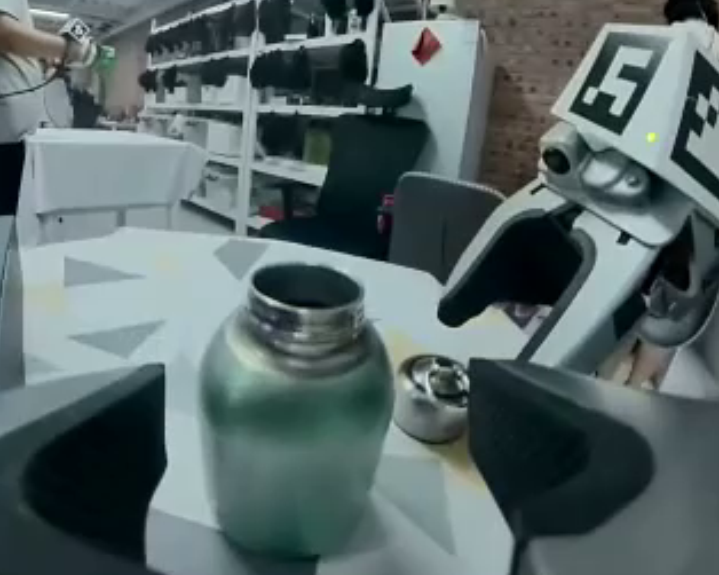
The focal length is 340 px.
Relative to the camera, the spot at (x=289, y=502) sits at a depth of 12.4 centimetres.
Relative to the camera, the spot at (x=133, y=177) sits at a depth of 103.6 centimetres.
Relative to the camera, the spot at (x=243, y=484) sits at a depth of 12.1 centimetres.
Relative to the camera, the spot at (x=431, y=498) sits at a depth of 17.7 centimetres.
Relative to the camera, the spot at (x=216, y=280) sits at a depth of 35.6 centimetres.
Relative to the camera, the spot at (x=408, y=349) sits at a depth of 31.2 centimetres.
